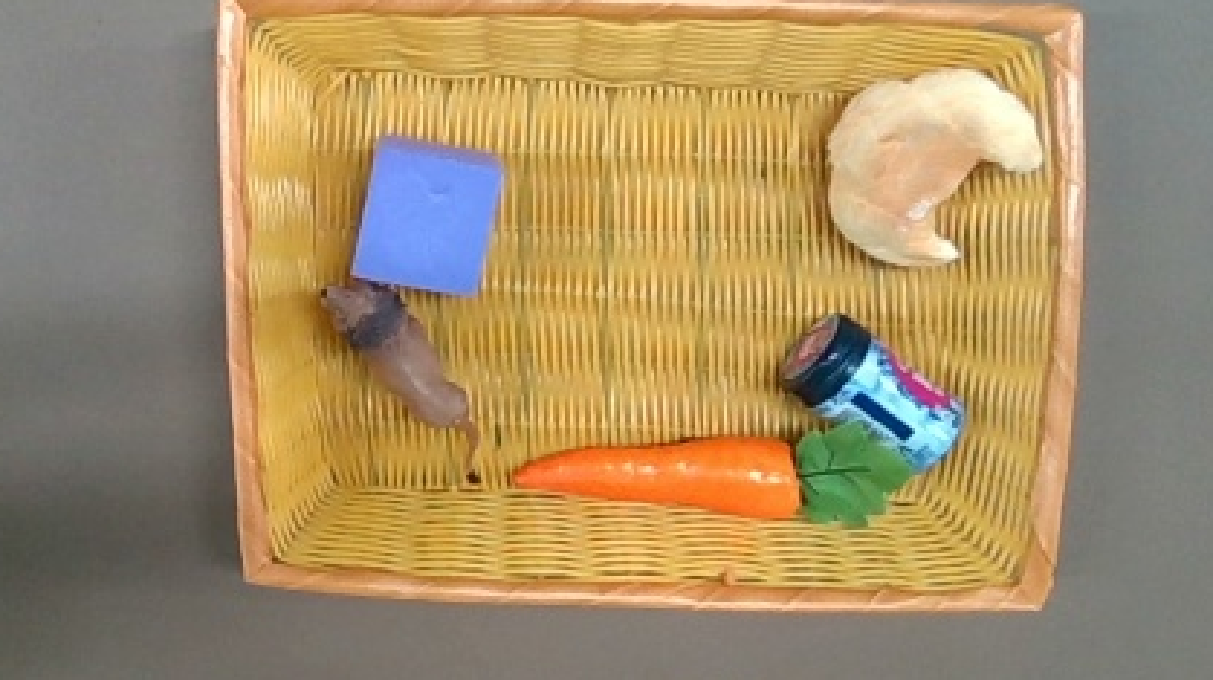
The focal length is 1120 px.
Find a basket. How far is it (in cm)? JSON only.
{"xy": [664, 253], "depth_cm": 57.4}
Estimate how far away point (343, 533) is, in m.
0.563
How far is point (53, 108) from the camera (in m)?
0.580
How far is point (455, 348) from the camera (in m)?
0.584
